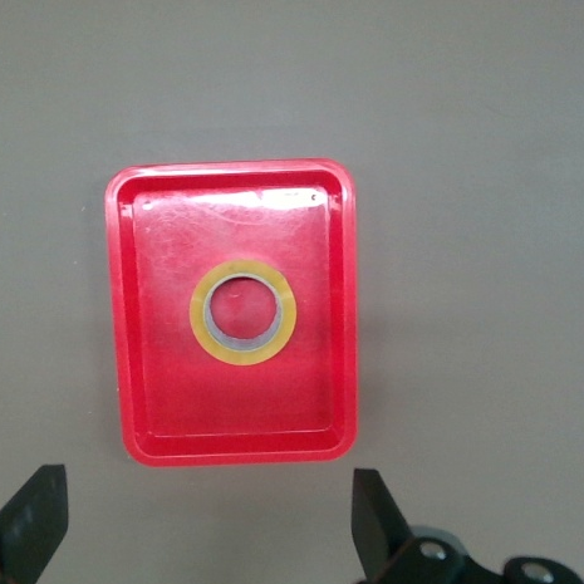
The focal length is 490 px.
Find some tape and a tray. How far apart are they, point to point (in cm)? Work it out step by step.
Tape: pixel (244, 313), depth ≈ 55.7 cm
Tray: pixel (143, 415), depth ≈ 56.2 cm
Offset in the image plane ≈ 16.6 cm
Depth offset = 56.2 - 55.7 = 0.5 cm
Distance = √(offset in the image plane² + depth offset²) = √(16.6² + 0.5²) = 16.6 cm
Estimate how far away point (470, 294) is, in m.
0.56
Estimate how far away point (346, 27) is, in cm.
51.8
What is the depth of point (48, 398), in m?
0.57
